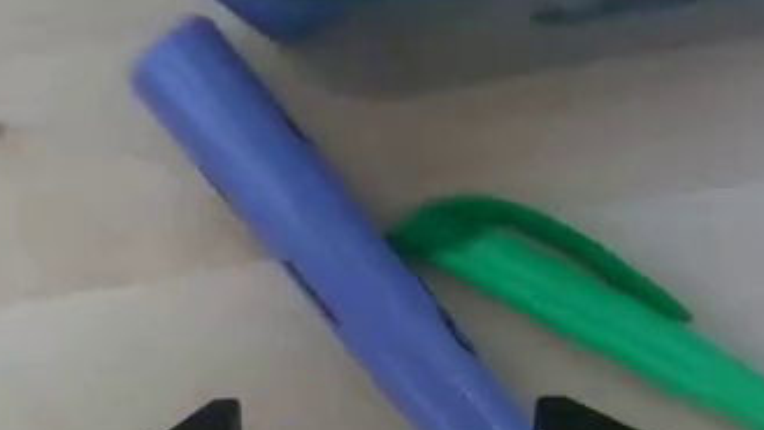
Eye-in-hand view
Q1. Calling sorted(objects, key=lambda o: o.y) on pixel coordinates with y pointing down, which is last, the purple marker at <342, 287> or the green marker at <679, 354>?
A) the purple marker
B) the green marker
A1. B)

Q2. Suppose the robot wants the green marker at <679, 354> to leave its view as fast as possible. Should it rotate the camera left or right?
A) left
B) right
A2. A)

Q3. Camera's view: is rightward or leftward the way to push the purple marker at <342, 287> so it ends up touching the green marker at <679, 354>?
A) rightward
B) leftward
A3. A)

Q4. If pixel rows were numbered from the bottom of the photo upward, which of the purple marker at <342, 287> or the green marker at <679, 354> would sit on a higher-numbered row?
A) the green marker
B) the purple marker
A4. B)

